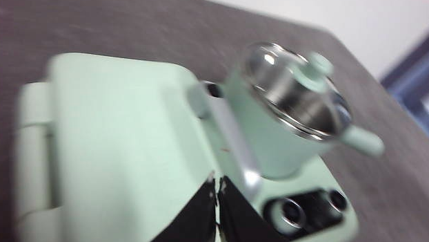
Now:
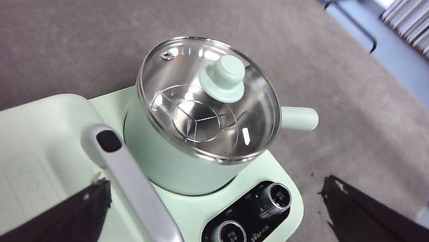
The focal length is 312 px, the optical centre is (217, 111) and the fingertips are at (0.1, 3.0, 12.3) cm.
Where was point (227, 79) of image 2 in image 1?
[316, 69]
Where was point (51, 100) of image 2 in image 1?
[167, 64]
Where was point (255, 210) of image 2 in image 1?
[312, 208]
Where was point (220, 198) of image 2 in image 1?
[282, 186]
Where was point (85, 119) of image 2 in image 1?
[190, 83]
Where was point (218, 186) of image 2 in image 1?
[284, 172]
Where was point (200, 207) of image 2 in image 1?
[265, 186]
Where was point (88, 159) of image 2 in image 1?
[187, 109]
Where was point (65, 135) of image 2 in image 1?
[174, 88]
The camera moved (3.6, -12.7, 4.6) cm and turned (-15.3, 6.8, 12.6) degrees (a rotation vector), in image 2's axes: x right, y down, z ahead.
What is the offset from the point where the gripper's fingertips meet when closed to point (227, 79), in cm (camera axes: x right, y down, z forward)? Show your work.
Same point in image 1: (316, 69)
Lens distortion: small
Corrected for the turn = (316, 69) rotated by (15.3, -6.8, -12.6) degrees = (262, -36)
Shift in y = -36 − 79 = -115 px
Pixels from centre = -36 − 111 = -147 px
Depth = (focal length × move down − pixels from centre × move ahead) / shift = (312 × (-12.7) − (-147) × 4.6) / (-115) = (-3962.4 − (-676.2)) / (-115) = -3286.2 / (-115) = 28.6 cm
Right of the camera = (x − centre x) × depth / focal length = (227 − 217) × 28.6 / 312 = 0.9 cm
Down from the camera = (y − centre y) × depth / focal length = (79 − 111) × 28.6 / 312 = -2.9 cm
Offset = (right, down, depth) − fingertips = (0.9, -2.9, 28.6) − (0.1, 3.0, 12.3) = (0.8, -5.9, 16.3) cm
Between the fingers? no
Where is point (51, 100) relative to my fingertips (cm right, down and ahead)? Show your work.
Same point in image 1: (167, 64)
Lens distortion: small
Corrected for the turn = (167, 64) rotated by (15.3, -6.8, -12.6) degrees = (103, -11)
Shift in y = -11 − 100 = -111 px
Pixels from centre = -11 − 111 = -122 px
Depth = (focal length × move down − pixels from centre × move ahead) / shift = (312 × (-12.7) − (-122) × 4.6) / (-111) = (-3962.4 − (-561.2)) / (-111) = -3401.2 / (-111) = 30.6 cm
Right of the camera = (x − centre x) × depth / focal length = (51 − 217) × 30.6 / 312 = -16.3 cm
Down from the camera = (y − centre y) × depth / focal length = (100 − 111) × 30.6 / 312 = -1.1 cm
Offset = (right, down, depth) − fingertips = (-16.3, -1.1, 30.6) − (0.1, 3.0, 12.3) = (-16.4, -4.1, 18.3) cm
Between the fingers? no
